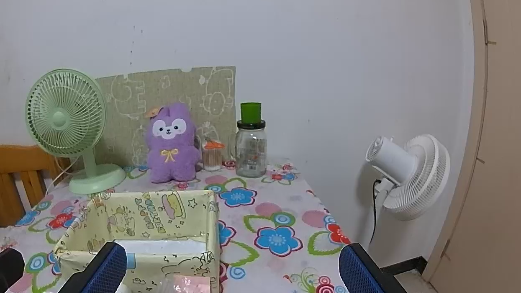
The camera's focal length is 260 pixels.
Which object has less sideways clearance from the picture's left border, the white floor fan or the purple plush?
the purple plush

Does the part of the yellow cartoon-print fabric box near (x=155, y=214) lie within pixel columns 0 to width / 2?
yes

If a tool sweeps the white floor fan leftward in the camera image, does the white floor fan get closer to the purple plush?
yes

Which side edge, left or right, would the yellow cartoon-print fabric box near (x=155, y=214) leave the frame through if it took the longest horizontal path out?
right

